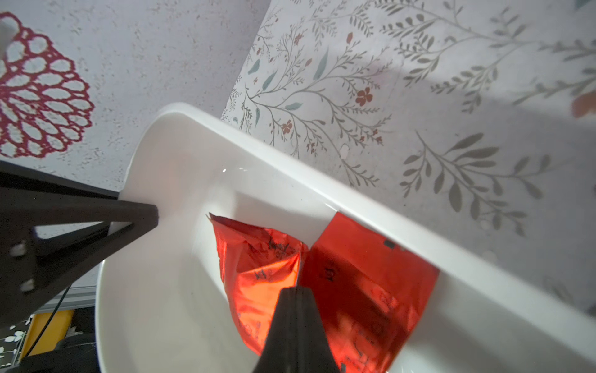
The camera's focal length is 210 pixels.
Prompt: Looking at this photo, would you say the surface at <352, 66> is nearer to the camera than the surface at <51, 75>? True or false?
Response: True.

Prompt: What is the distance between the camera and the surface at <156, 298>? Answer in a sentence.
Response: It's about 16.9 cm away.

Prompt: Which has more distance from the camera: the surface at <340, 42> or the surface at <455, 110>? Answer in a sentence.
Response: The surface at <340, 42> lies farther out.

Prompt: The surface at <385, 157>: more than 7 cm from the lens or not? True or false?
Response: True.

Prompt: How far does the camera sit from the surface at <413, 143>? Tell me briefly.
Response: About 13.2 cm from the camera.

